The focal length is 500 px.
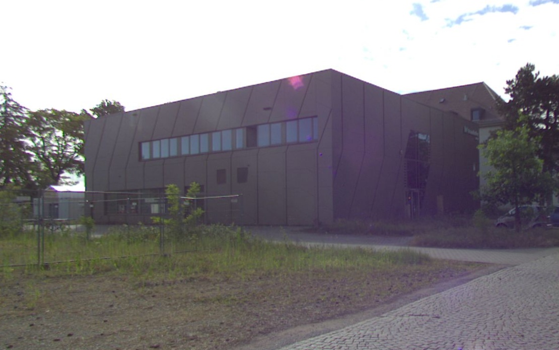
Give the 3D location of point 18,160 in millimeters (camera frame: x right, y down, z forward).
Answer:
(-40642, -2116, 85590)

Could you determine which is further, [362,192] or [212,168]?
[212,168]

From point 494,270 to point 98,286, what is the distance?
8.51 meters

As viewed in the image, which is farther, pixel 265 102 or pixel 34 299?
pixel 265 102

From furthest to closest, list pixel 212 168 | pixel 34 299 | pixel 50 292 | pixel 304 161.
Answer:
pixel 212 168, pixel 304 161, pixel 50 292, pixel 34 299

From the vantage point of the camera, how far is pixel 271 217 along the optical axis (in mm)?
35255

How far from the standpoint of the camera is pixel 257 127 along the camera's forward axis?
127 feet

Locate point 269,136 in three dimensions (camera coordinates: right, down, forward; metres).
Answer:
(-0.70, -2.85, 39.69)

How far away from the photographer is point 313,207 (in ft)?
108

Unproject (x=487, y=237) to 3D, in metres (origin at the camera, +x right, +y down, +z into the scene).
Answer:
(7.77, 2.28, 17.93)

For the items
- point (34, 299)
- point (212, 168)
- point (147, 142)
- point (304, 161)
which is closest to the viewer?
point (34, 299)

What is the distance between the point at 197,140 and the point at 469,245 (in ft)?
100

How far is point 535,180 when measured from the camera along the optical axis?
826 inches

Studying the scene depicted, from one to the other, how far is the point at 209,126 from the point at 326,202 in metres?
12.5

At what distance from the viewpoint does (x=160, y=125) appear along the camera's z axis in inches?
1735

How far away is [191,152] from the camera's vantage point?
43711mm

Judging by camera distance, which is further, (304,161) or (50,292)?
(304,161)

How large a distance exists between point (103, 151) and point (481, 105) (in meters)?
48.6

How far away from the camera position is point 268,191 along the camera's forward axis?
117 ft

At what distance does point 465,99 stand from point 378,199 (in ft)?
138

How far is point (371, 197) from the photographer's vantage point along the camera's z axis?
35443 millimetres

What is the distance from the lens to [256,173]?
1435 inches

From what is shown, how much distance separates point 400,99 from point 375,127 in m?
4.93
